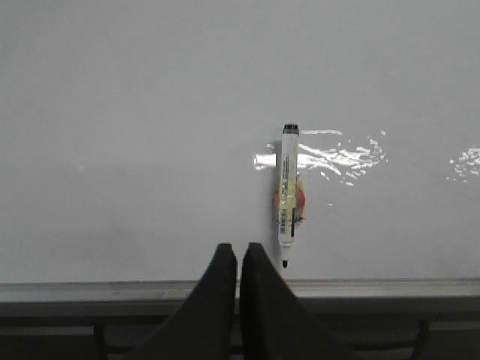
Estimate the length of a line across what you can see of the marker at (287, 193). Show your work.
Actual span ≈ 13.4 cm
Endpoints: (285, 267), (289, 124)
Span in the image = sqrt((289 - 285)^2 + (267 - 124)^2) = 143 px
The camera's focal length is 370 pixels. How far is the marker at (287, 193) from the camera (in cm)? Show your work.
Depth = focal length * actual span / span in the image = 370 * 13.4 / 143 = 34.7 cm
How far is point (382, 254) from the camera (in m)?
0.37
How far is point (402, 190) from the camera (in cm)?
37.0
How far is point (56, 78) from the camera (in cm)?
36.5
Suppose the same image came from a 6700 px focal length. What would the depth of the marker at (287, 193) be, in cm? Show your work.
Depth = focal length * actual span / span in the image = 6700 * 13.4 / 143 = 627.8 cm
